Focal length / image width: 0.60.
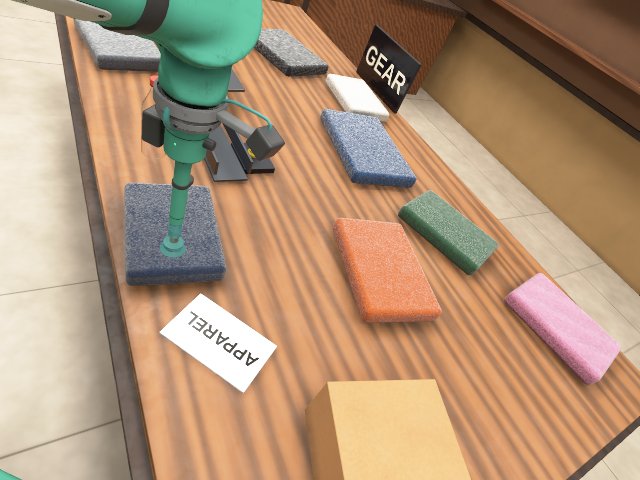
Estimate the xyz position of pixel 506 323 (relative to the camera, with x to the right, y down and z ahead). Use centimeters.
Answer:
(52.7, 23.6, 109.8)

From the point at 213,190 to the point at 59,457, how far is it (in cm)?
97.3

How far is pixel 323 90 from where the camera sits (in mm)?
1738

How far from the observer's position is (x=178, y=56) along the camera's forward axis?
317 mm

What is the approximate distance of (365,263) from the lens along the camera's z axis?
998mm

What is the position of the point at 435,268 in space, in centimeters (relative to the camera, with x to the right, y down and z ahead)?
(34.4, 8.5, 115.8)

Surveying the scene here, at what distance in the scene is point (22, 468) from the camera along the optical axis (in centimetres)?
116.1

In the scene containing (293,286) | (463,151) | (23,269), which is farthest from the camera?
(463,151)

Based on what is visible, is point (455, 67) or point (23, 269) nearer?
point (23, 269)

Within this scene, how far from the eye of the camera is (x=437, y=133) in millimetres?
3859

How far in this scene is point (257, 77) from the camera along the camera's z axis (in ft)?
5.281

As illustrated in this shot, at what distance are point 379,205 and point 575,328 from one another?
0.668 m

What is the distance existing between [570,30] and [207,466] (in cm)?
389.6

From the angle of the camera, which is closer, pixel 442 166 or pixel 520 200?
pixel 442 166

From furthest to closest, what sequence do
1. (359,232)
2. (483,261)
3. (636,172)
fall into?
(636,172) → (483,261) → (359,232)

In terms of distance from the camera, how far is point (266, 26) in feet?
6.680

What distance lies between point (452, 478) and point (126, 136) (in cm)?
112.0

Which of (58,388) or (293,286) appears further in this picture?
(58,388)

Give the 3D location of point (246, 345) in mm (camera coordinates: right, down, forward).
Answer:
(-149, 213, 785)

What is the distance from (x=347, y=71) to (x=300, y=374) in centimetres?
166.1

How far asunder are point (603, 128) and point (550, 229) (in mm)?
882

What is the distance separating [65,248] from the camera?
1689 millimetres

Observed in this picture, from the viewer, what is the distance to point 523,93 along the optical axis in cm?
360.7
